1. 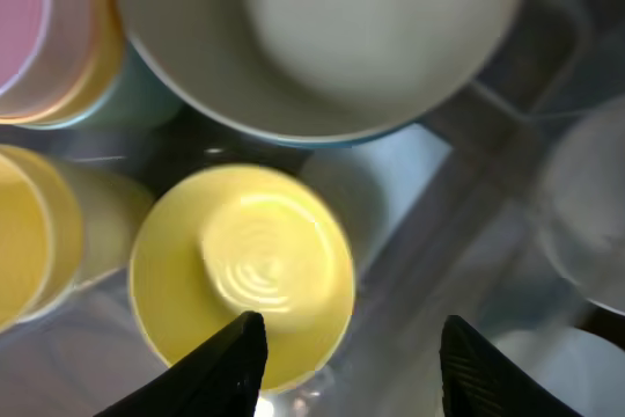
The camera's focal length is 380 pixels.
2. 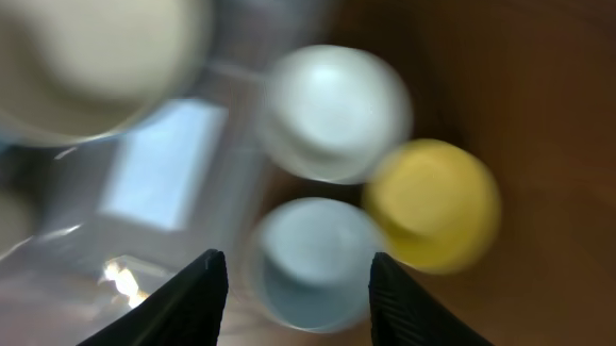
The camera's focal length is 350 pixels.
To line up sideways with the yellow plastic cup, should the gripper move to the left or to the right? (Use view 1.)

Left.

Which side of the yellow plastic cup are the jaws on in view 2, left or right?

Left.

